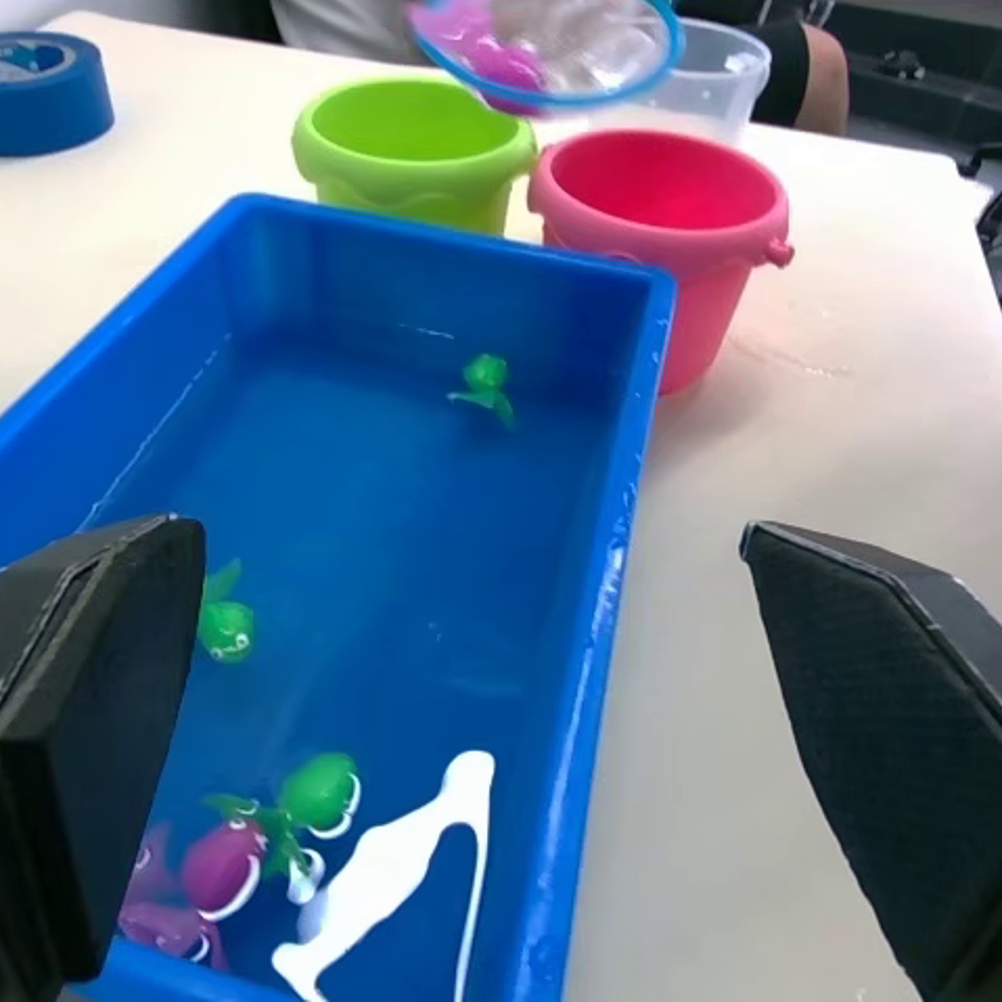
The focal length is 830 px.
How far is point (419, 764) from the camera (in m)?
0.24
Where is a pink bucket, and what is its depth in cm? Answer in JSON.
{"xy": [685, 206], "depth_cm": 41.2}
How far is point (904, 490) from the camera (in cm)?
36.6
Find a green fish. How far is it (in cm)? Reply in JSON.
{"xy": [224, 620], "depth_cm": 25.3}
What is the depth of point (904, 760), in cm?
7.1
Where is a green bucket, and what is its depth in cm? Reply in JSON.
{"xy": [427, 134], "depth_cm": 44.5}
